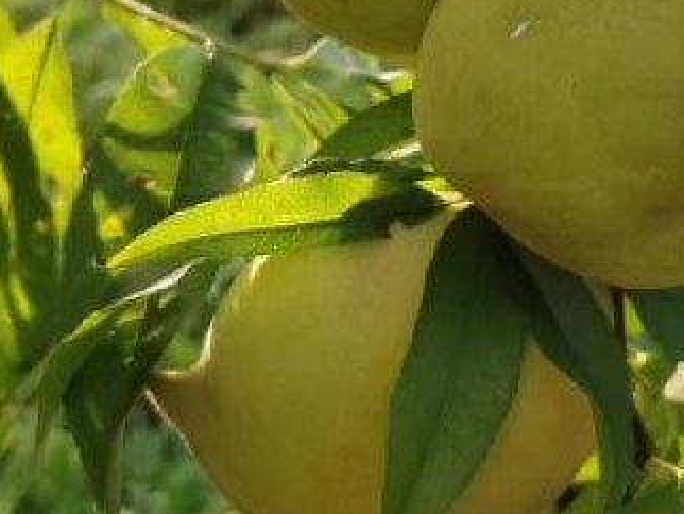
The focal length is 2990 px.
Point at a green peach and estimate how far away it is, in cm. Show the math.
Pixel: (338, 402)
Edges: (207, 349), (561, 489)
Size in pixels = √((561 - 207)² + (489 - 349)²) = 381 px
Real size ≈ 6.1 cm
Depth = focal length · real size / size in pixels = 2990 · 6.1 / 381 = 47.9 cm
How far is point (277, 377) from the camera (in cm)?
48.0
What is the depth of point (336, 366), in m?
0.477
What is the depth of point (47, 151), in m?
0.625
